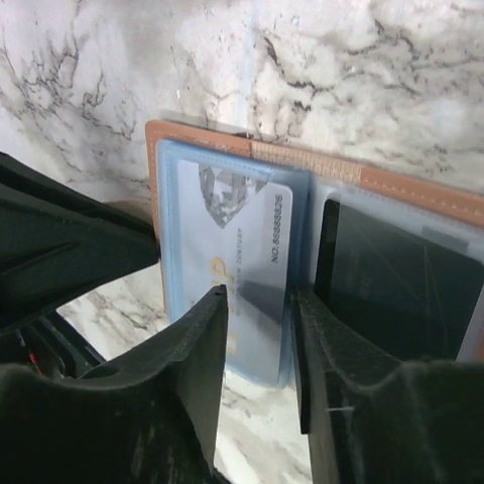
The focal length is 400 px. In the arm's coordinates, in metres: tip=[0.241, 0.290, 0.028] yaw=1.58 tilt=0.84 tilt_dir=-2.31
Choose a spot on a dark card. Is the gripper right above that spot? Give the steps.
Dark card: pixel (400, 282)
Going straight down, the gripper lands at: (264, 295)
Offset right in the image ≈ 0.051 m
Offset up in the image ≈ 0.019 m
Image right, in the arm's axes = (cos(yaw), sin(yaw)) = (cos(1.58), sin(1.58)) = (-0.009, 1.000)
Image up, in the arm's axes = (-sin(yaw), cos(yaw)) = (-1.000, -0.009)
Move = offset right × image right + offset up × image up = 0.051 × (-0.009, 1.000) + 0.019 × (-1.000, -0.009) = (-0.019, 0.051) m
Target = tip + move = (0.241, 0.290) + (-0.019, 0.051) = (0.222, 0.341) m
Distance to move = √((-0.019)² + 0.051²) = 0.054 m
Lined up (within 0.02 m)? 0.054 ≥ 0.02, so no
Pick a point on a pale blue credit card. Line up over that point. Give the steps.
Pale blue credit card: pixel (234, 232)
Going straight down, the gripper lands at: (264, 295)
Offset right in the image ≈ -0.013 m
Offset up in the image ≈ 0.023 m
Image right, in the arm's axes = (cos(yaw), sin(yaw)) = (cos(1.58), sin(1.58)) = (-0.009, 1.000)
Image up, in the arm's axes = (-sin(yaw), cos(yaw)) = (-1.000, -0.009)
Move = offset right × image right + offset up × image up = -0.013 × (-0.009, 1.000) + 0.023 × (-1.000, -0.009) = (-0.023, -0.013) m
Target = tip + move = (0.241, 0.290) + (-0.023, -0.013) = (0.218, 0.277) m
Distance to move = √((-0.023)² + (-0.013)²) = 0.026 m
Lined up before moving (within 0.02 m)? 0.026 ≥ 0.02, so no
